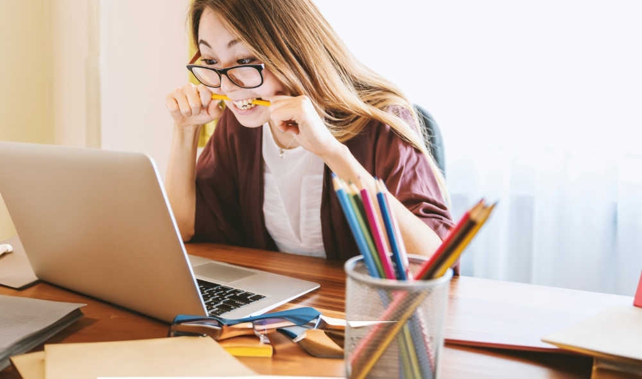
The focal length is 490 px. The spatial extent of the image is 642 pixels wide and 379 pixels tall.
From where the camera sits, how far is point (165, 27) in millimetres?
2436

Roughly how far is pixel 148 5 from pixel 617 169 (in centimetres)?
220

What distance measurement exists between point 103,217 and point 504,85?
62.6 inches

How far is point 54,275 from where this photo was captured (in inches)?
29.0

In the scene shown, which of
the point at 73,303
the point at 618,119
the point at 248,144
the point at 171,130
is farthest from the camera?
the point at 171,130

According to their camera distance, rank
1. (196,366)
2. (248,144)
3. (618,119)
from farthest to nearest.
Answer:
(618,119) > (248,144) > (196,366)

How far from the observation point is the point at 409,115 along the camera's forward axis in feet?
4.06

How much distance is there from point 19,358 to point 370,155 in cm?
87

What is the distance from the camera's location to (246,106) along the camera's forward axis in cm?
116

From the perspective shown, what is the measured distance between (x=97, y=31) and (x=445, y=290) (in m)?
2.72

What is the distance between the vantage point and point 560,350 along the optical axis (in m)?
0.53

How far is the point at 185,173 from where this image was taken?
4.26ft

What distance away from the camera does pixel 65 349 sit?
0.49 meters

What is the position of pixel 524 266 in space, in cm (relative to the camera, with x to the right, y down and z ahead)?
(77, 29, 186)

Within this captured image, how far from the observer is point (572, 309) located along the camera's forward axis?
0.70 m

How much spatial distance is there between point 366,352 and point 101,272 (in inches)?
16.4

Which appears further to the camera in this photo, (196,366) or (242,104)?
(242,104)

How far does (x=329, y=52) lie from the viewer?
1.19m

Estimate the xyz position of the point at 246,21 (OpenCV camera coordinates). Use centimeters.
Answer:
(-16, -36, 106)

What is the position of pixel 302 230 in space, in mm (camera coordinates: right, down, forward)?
(-48, 109, 1295)

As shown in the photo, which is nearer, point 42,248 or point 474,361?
point 474,361

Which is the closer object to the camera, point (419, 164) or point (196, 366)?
point (196, 366)

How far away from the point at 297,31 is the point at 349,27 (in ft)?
3.30
